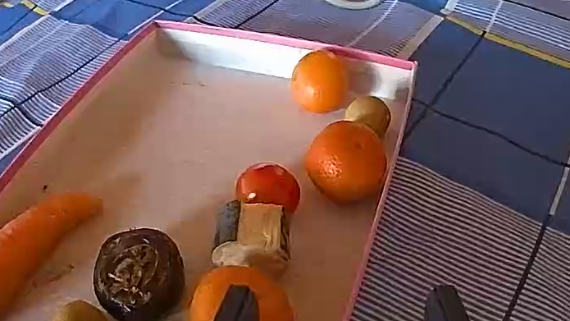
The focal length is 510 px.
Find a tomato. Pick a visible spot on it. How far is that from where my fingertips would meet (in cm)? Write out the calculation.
Where the fingertips would meet: pixel (344, 301), depth ~ 12.9 cm
Tomato: pixel (267, 186), depth ~ 22.9 cm
Forward = object depth - fingertip depth = 22.9 - 12.9 = 10.0 cm
Right of the fingertips ~ -3.4 cm
Down from the fingertips ~ -2.5 cm
Total distance = sqrt(forward**2 + right**2 + down**2) = sqrt(10.0**2 + (-3.4)**2 + (-2.5)**2) = 10.9 cm
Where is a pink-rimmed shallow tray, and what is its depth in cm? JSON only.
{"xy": [106, 92], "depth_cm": 29.3}
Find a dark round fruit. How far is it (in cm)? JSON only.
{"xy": [139, 274], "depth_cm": 19.4}
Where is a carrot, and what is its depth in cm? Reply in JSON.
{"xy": [11, 260], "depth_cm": 19.7}
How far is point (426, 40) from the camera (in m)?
0.367
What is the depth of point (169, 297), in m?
0.198
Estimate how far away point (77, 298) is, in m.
0.208
